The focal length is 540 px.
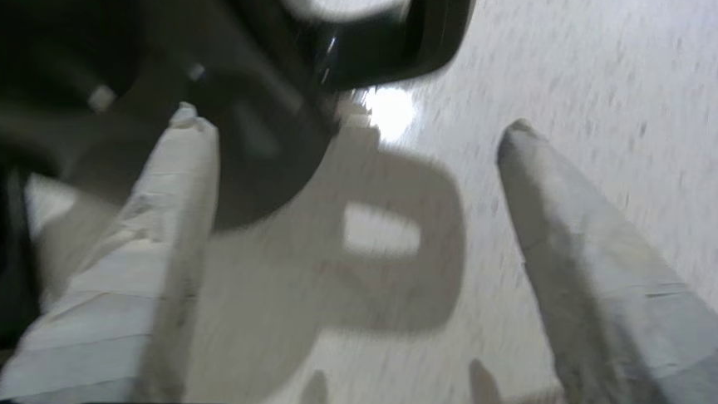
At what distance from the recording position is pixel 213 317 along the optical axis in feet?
0.848

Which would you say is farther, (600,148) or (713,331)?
(600,148)

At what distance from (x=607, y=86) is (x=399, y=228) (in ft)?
0.397

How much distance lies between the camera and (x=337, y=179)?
0.266 meters

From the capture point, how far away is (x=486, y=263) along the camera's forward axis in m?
0.253

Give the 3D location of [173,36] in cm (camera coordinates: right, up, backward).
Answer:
(-4.2, 3.7, -11.5)

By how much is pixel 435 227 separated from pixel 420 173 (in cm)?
2.7

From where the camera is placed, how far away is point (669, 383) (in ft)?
0.223

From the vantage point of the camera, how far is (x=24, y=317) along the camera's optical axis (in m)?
0.256

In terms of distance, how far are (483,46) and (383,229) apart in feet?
0.346

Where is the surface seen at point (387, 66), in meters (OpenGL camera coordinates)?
(0.009, 0.043, -0.171)

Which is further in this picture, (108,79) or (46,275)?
(46,275)

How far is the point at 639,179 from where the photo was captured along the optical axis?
256 millimetres

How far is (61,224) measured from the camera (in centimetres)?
27.4

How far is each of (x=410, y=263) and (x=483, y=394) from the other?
0.212ft

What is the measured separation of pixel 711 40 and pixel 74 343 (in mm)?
301

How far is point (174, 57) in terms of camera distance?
0.397ft

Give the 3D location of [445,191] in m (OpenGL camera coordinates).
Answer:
(0.041, 0.005, -0.261)

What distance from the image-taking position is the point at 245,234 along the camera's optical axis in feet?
0.864

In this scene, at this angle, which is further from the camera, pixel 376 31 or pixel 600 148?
pixel 600 148

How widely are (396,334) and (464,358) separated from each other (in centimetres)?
3.1

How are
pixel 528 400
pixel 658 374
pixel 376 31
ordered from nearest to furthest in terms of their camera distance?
pixel 658 374
pixel 376 31
pixel 528 400

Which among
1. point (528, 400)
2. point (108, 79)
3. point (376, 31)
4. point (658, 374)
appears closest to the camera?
point (658, 374)
